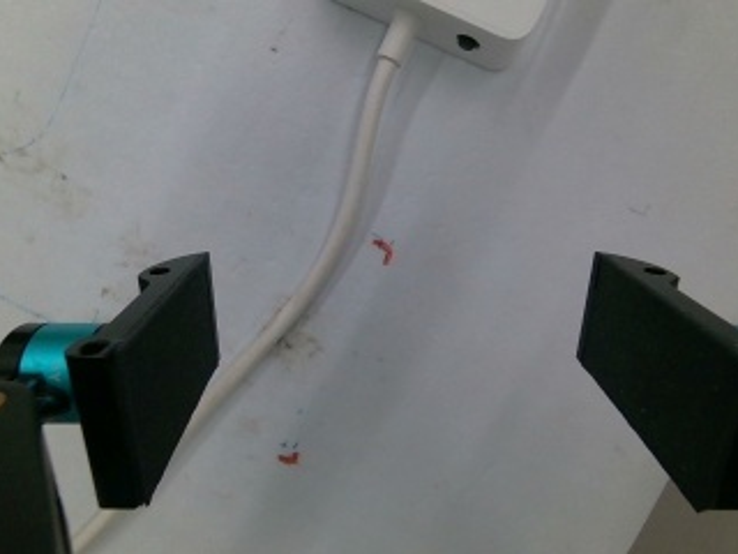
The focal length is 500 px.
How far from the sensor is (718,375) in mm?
73

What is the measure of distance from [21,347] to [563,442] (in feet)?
0.64

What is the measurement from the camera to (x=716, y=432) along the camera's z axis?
2.87 inches

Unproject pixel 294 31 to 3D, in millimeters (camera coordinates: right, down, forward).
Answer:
(-31, -100, 202)

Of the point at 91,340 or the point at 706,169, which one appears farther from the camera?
the point at 706,169

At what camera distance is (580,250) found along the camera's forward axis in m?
0.20

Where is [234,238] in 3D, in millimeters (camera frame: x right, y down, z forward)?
(-57, -16, 209)

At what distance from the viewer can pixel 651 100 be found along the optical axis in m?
0.20

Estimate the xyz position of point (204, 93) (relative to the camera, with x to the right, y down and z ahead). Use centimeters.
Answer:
(-6.9, -7.6, 20.6)

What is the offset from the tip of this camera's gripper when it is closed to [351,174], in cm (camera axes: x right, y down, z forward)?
(-1.4, -4.3, 8.7)

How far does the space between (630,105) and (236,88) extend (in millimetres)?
158

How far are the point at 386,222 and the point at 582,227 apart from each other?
3.08 inches

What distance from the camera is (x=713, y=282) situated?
201 mm

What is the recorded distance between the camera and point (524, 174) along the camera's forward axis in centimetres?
20.2

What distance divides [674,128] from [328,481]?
20.1 cm

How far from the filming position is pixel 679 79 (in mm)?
197

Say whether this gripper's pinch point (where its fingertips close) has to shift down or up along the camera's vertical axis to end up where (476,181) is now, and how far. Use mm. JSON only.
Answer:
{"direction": "up", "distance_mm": 41}

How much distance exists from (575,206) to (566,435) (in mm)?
93

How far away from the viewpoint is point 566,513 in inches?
8.27

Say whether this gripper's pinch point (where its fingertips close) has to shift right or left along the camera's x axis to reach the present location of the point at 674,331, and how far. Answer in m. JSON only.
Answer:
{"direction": "right", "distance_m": 0.043}

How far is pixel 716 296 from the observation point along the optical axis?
0.20 m

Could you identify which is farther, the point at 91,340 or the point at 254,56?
the point at 254,56

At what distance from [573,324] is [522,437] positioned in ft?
0.17

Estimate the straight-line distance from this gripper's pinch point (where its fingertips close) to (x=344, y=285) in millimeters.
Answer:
98

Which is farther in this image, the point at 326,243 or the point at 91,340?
the point at 326,243
